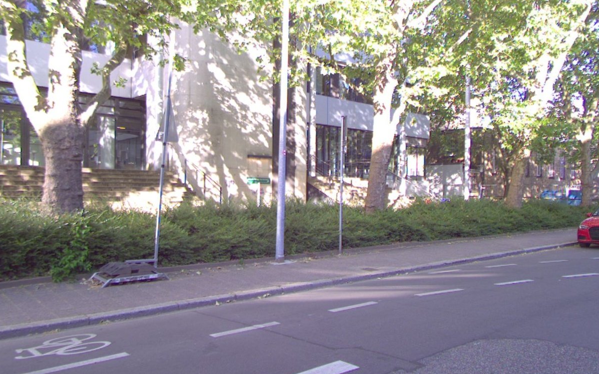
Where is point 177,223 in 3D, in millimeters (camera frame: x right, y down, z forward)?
(-2576, 735, 10291)

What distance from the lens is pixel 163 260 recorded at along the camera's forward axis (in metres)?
9.00

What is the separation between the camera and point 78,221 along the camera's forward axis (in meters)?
8.02

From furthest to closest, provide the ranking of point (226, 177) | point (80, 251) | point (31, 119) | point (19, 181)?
point (226, 177)
point (19, 181)
point (31, 119)
point (80, 251)

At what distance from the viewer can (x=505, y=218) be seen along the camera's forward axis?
18664mm

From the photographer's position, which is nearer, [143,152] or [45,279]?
[45,279]

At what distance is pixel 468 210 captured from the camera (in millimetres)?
18195

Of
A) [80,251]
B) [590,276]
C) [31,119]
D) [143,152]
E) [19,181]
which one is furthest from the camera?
[143,152]

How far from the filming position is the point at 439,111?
143 feet

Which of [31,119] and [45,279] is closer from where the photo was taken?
[45,279]

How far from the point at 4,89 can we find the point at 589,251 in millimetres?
24173

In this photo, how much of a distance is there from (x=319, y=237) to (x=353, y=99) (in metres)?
21.5

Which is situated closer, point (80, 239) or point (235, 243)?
point (80, 239)

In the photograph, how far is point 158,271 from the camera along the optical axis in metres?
8.75

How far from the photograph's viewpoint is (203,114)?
18936mm

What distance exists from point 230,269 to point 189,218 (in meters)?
1.78

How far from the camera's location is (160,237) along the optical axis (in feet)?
29.9

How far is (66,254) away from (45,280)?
0.48m

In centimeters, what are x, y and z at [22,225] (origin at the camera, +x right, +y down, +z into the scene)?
(-423, 56, 734)

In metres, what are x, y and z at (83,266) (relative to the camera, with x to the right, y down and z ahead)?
(-3.53, 1.24, 7.88)

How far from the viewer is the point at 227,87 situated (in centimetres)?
1953

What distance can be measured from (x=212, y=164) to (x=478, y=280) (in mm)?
12235

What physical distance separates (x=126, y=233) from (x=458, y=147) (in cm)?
3828
